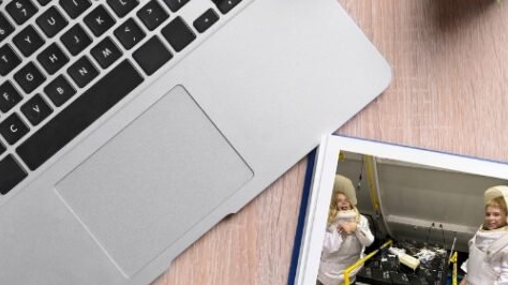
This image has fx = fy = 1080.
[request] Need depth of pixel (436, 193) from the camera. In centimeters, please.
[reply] 69.0 centimeters
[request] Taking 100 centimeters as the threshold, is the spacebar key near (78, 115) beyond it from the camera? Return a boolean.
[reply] False
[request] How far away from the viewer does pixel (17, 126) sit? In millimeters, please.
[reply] 659 millimeters
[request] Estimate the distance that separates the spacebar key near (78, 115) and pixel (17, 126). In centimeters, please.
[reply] 3.7 centimeters
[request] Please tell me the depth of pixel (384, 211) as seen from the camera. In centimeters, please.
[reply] 69.3 centimeters
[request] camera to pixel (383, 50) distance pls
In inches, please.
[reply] 27.5 inches
